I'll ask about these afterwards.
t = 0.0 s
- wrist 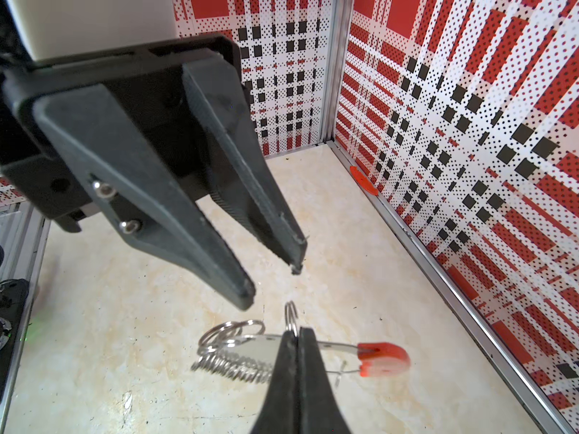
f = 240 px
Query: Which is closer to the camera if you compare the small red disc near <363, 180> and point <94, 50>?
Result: point <94, 50>
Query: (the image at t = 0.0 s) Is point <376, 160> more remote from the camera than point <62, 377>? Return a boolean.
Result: true
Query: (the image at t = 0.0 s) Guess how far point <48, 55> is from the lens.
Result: 0.085m
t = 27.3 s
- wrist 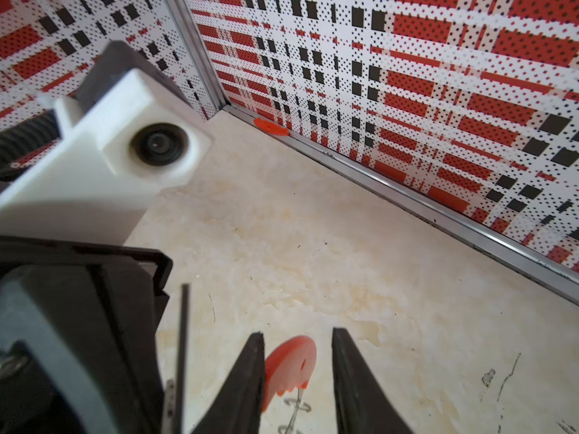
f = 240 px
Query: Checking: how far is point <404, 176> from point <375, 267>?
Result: 0.195m
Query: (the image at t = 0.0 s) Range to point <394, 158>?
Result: 0.565m
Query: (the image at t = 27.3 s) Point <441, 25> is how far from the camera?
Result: 0.268m
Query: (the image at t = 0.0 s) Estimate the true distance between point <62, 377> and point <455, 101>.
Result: 0.748m
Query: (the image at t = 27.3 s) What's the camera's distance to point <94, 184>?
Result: 0.099m
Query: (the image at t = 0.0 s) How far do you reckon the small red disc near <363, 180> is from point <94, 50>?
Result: 0.635m
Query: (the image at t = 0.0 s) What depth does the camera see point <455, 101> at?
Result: 0.390m
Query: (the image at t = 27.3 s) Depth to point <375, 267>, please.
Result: 0.387m
